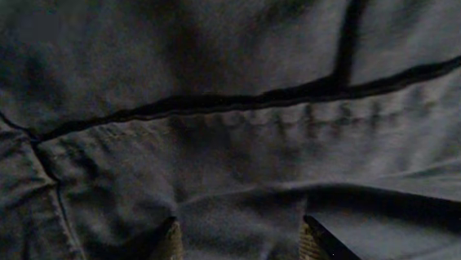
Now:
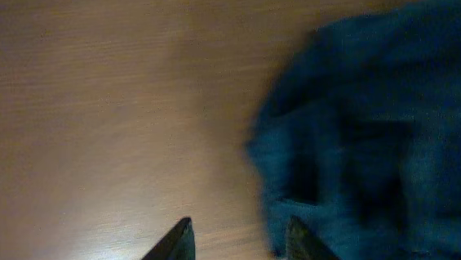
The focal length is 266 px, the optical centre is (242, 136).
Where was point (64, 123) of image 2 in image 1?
out of view
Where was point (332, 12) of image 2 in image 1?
out of view
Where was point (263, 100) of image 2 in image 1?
out of view
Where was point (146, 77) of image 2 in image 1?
out of view
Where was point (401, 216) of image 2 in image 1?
out of view
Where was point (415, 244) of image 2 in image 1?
out of view
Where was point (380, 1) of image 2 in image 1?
out of view
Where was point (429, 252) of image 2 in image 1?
out of view
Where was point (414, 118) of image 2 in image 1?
out of view
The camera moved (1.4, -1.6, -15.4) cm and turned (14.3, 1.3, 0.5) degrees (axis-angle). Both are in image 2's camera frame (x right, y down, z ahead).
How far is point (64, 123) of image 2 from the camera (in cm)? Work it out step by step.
In image 1: out of view, so can't triangulate
Depth by eye ≈ 24.5 cm
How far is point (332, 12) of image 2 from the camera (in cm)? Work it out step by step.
In image 1: out of view, so can't triangulate
Depth by eye ≈ 24.5 cm
